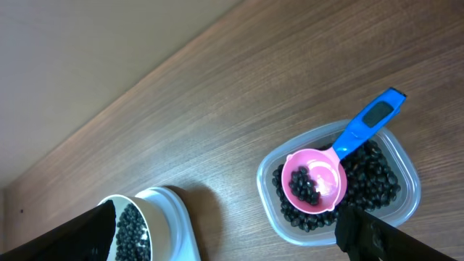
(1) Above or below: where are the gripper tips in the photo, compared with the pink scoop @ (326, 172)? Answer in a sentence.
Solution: In the photo, the gripper tips are below the pink scoop @ (326, 172).
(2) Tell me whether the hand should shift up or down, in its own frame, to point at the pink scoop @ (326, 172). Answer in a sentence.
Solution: For pointing at the pink scoop @ (326, 172), the required vertical shift in the gripper's own frame is down.
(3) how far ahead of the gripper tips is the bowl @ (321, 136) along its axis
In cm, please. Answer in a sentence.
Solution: The along-axis distance from the fingertips to the bowl @ (321, 136) works out to 17.1 cm.
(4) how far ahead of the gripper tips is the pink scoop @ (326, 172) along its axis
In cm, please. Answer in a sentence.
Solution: The along-axis distance from the fingertips to the pink scoop @ (326, 172) works out to 16.1 cm.
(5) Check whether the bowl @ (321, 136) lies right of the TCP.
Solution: yep
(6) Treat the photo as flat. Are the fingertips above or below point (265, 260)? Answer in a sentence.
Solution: The fingertips appear above point (265, 260) in the photo.
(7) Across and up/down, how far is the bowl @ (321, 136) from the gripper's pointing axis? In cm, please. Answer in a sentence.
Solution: The in-plane displacement from the gripper axis to the bowl @ (321, 136) amounts to 10.4 cm to the right and 4.8 cm down.
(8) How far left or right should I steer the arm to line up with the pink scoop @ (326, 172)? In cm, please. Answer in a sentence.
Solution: The side-to-side move that centers the gripper on the pink scoop @ (326, 172) is 11.4 cm to the right.
